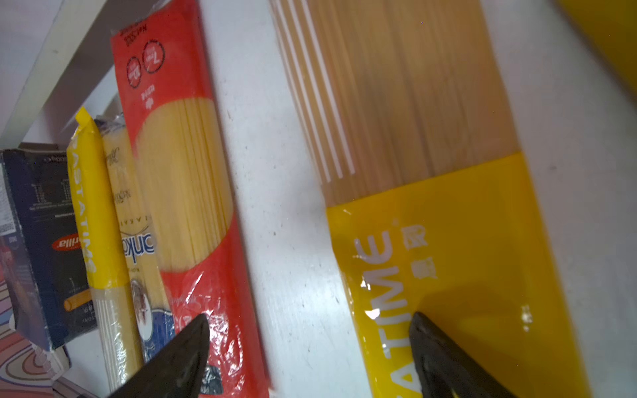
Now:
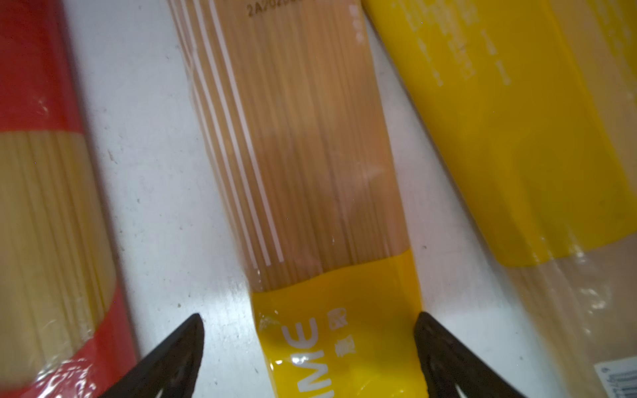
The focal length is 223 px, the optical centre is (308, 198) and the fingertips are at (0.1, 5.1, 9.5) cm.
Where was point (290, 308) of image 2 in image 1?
[362, 221]
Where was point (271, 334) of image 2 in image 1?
[344, 246]
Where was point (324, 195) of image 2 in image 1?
[397, 102]
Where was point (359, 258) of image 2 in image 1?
[441, 167]
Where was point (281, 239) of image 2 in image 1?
[351, 150]
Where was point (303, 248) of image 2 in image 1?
[372, 160]
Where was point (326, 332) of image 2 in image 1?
[400, 248]
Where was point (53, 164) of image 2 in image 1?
[197, 122]
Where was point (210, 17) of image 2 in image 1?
out of view
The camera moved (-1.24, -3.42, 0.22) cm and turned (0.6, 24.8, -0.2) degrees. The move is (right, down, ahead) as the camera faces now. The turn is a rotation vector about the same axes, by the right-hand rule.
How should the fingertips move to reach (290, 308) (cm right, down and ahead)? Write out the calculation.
Match in image 1: (362, 221)
Lens distortion: small
With the camera's turn undone = (362, 221) rotated by (-0.6, -24.8, 0.2) degrees = (264, 223)
Shift in y = 223 - 308 = -85 px
Pixels from centre = 223 - 198 = 25 px
Depth = (focal length * move down - pixels from centre * move ahead) / shift = (223 * (-3.42) - 25 * 0.22) / (-85) = (-762.66 - 5.5) / (-85) = -768.16 / (-85) = 9.0 cm
Right of the camera ~ -0.7 cm
Down from the camera ~ 4.1 cm
Offset = (right, down, depth) - fingertips = (-0.7, 4.1, 9.0) - (0.1, 5.1, 9.5) = (-0.8, -1.0, -0.5) cm
Is that point where the fingertips would close? maybe
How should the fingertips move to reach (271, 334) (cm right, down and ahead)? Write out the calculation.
Match in image 1: (344, 246)
Lens distortion: small
With the camera's turn undone = (344, 246) rotated by (-0.6, -24.8, 0.2) degrees = (245, 250)
Shift in y = 250 - 334 = -84 px
Pixels from centre = 250 - 198 = 52 px
Depth = (focal length * move down - pixels from centre * move ahead) / shift = (223 * (-3.42) - 52 * 0.22) / (-84) = (-762.66 - 11.44) / (-84) = -774.1 / (-84) = 9.2 cm
Right of the camera ~ -1.5 cm
Down from the camera ~ 5.2 cm
Offset = (right, down, depth) - fingertips = (-1.5, 5.2, 9.2) - (0.1, 5.1, 9.5) = (-1.6, 0.1, -0.3) cm
Is that point where the fingertips would close? yes
